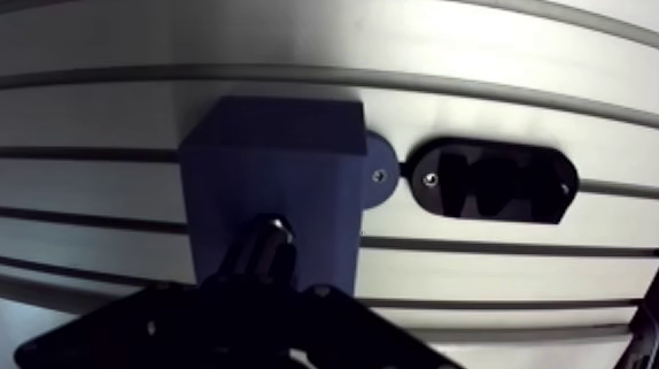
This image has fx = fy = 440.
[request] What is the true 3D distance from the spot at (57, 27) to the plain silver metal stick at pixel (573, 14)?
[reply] No plain silver metal stick in this image
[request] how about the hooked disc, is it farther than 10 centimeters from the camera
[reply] No hooked disc in this image
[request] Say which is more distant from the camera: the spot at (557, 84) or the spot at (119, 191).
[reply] The spot at (119, 191)
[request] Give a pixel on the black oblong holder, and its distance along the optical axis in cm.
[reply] (493, 184), 20.9 centimeters
